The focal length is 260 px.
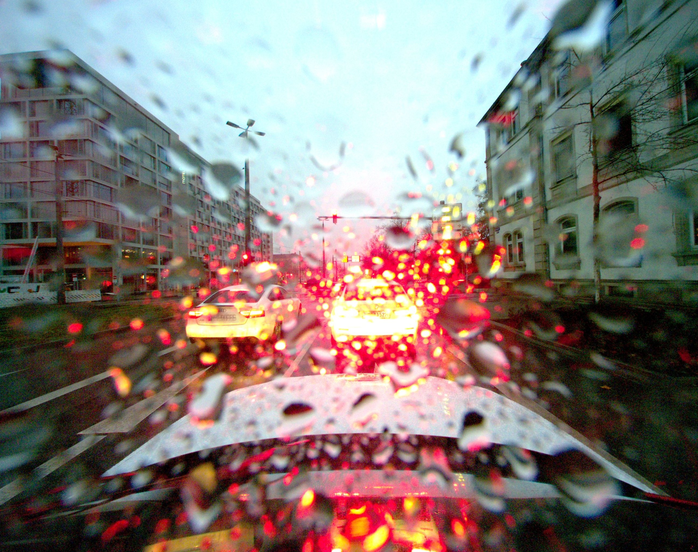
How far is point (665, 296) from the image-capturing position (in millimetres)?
8198

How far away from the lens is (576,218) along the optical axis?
11.3 meters

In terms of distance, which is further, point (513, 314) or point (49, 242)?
point (49, 242)

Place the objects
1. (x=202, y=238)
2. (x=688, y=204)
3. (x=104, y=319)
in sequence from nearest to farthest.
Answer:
1. (x=688, y=204)
2. (x=104, y=319)
3. (x=202, y=238)

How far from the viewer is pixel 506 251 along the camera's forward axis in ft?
55.2

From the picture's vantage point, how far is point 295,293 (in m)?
7.89

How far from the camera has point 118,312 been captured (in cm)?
1332

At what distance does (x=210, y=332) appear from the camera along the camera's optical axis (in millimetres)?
5158

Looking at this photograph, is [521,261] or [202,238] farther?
[202,238]

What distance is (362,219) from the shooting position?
5.11 m

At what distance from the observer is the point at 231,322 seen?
5.23 meters

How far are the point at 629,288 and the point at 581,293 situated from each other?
194cm

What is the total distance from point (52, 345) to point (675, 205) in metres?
17.2

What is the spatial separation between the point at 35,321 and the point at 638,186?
2394cm

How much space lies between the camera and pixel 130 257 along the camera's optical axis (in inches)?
825

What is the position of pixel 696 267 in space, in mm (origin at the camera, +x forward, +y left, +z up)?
(7445, -9757, 199)

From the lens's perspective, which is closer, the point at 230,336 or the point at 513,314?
the point at 230,336

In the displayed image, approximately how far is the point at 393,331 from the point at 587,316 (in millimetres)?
4796

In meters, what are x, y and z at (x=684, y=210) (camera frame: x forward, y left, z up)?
(7.75, -9.81, 1.88)

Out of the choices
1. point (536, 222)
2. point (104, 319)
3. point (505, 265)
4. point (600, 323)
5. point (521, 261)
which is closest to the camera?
point (600, 323)

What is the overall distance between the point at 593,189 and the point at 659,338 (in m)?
3.49

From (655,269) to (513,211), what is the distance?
318 inches

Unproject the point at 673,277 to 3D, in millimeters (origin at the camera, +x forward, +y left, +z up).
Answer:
(7987, -9774, -84)
